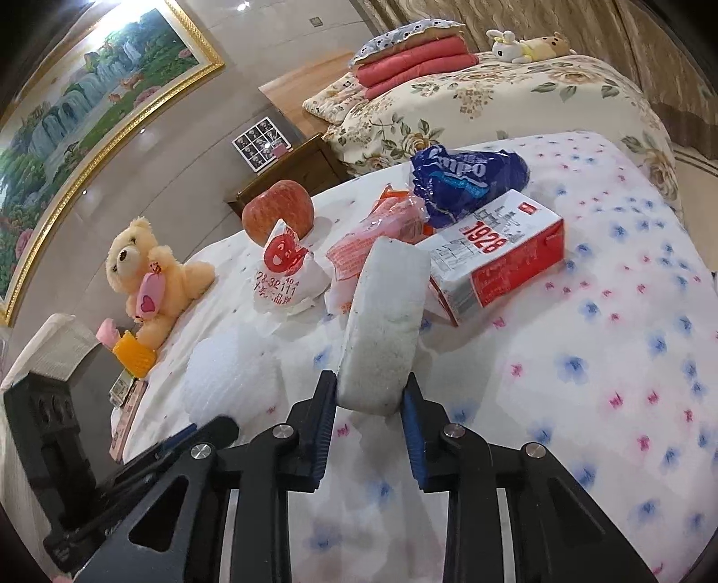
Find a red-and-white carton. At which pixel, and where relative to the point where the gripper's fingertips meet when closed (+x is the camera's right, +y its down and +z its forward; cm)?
(498, 255), offset (6.6, -6.3, -0.3)

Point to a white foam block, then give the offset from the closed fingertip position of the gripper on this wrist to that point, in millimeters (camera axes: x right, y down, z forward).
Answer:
(386,314), offset (8, -34, -14)

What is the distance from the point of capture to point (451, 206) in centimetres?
14.9

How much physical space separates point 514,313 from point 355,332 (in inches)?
3.40

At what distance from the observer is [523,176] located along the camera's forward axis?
0.165m

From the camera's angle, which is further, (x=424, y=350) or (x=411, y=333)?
(x=424, y=350)

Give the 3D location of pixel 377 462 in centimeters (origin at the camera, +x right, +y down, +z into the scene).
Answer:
(0.6, 7.6, 12.1)

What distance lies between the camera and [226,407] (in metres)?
0.153

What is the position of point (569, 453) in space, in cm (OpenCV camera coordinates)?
(8.4, 6.0, 7.9)

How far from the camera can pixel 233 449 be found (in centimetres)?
7.3

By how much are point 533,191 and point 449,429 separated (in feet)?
0.671

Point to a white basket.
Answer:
(58, 350)

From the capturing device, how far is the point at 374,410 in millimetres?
109

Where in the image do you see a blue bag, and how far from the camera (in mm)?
(466, 179), 146 mm

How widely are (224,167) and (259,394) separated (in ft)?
5.130

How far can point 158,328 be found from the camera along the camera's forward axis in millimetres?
383

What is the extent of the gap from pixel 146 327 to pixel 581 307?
556 mm

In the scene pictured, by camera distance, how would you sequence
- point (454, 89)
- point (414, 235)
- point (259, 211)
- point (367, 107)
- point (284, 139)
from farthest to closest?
point (284, 139)
point (367, 107)
point (454, 89)
point (259, 211)
point (414, 235)

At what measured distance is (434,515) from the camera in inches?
3.59

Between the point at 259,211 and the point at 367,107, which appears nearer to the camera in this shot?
the point at 259,211

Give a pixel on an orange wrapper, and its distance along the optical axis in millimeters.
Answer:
[384,218], 188 millimeters

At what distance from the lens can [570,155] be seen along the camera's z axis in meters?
0.188
